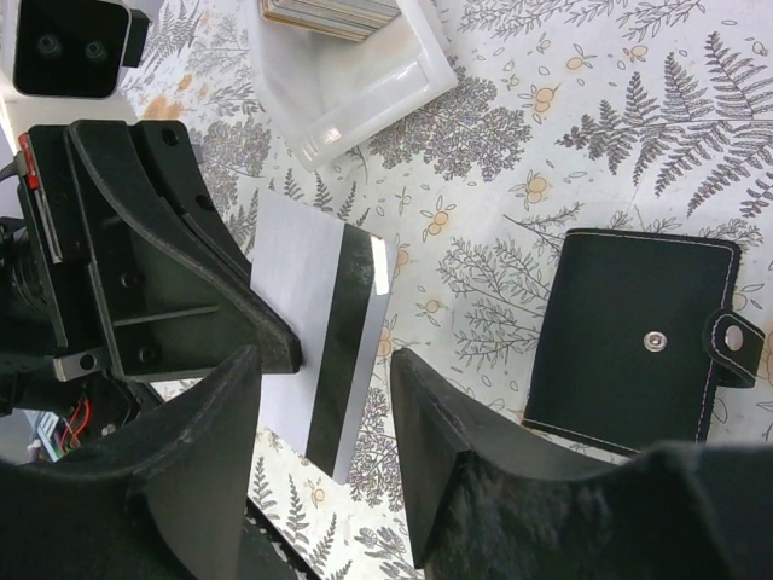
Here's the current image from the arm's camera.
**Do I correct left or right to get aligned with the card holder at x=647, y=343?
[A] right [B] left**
[A]

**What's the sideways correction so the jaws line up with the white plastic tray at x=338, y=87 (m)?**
0.010 m to the right

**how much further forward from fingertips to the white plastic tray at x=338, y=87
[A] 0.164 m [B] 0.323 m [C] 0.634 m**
[B]

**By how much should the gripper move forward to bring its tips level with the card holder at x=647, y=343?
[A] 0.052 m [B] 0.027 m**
[A]

